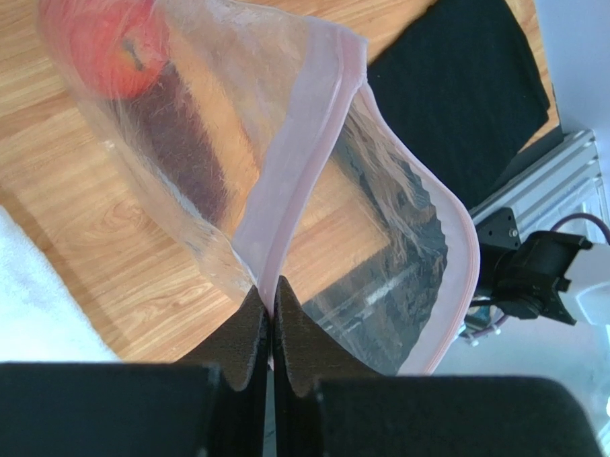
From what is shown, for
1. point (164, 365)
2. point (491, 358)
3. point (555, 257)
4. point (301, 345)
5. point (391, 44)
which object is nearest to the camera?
point (164, 365)

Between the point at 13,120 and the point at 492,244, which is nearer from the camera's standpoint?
the point at 13,120

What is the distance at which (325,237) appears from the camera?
0.46 meters

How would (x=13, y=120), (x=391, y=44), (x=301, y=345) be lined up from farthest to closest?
(x=391, y=44) → (x=13, y=120) → (x=301, y=345)

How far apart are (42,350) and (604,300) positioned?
0.45 metres

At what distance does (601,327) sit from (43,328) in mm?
822

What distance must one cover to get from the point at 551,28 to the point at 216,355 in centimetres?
71.4

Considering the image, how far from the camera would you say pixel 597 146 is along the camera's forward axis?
682 millimetres

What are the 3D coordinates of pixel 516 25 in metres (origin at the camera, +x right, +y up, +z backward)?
(0.252, 0.243, -0.538)

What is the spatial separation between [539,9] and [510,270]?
390mm

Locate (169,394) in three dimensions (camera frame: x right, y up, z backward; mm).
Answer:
(-10, -12, -31)

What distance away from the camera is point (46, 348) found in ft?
0.92

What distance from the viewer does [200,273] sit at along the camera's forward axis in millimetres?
394

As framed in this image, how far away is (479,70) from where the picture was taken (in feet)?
1.72

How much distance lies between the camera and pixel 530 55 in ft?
1.83

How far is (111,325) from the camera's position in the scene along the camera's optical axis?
36.0 cm

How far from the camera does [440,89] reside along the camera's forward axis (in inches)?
19.59

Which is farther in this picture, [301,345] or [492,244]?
[492,244]

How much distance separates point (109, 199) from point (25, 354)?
132mm

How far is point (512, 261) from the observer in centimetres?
47.2

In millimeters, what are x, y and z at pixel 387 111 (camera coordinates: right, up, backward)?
(85, 122, -462)

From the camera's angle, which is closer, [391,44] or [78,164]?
[78,164]

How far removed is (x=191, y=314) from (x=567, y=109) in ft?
2.05
